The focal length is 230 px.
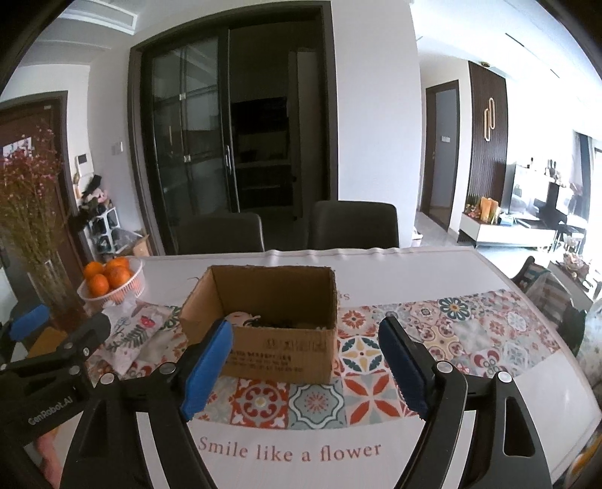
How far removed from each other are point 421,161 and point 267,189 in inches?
109.05

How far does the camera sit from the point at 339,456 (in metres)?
0.240

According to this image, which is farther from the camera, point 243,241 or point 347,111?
point 347,111

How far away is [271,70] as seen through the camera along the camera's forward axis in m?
1.270

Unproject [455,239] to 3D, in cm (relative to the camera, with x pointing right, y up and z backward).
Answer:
(196.1, 25.1, -255.1)

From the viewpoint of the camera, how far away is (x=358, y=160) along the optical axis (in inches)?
55.37

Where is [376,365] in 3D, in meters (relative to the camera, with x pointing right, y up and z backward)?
(0.133, -0.198, -0.385)

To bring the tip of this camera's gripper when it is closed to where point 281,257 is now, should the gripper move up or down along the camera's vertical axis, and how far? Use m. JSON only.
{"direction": "up", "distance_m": 0.042}

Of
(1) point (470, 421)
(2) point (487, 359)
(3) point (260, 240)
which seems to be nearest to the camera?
(1) point (470, 421)

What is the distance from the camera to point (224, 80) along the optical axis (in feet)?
3.900

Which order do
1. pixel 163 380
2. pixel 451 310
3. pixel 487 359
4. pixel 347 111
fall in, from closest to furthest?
pixel 163 380, pixel 487 359, pixel 451 310, pixel 347 111

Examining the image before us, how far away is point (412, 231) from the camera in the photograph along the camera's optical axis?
1.676m

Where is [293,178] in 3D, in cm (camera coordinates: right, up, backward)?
(-8.5, 61.8, -169.6)

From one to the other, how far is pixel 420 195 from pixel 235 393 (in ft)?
12.875

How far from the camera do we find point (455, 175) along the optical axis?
7.853 ft

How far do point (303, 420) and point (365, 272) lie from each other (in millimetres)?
461

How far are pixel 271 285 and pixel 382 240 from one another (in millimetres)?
641

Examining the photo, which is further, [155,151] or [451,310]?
[155,151]

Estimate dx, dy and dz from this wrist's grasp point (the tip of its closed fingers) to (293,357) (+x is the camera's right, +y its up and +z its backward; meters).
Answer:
(-0.017, -0.106, -0.184)

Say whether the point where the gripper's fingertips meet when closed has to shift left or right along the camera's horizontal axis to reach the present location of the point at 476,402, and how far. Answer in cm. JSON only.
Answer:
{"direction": "right", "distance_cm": 6.5}

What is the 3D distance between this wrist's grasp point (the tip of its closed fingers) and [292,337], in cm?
17.4

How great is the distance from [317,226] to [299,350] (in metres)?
0.707

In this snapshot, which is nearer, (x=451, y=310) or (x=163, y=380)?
(x=163, y=380)

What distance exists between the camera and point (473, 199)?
7.267 ft

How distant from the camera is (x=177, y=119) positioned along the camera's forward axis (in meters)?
1.316

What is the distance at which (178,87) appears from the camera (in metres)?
1.180

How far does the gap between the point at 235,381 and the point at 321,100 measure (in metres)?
1.721
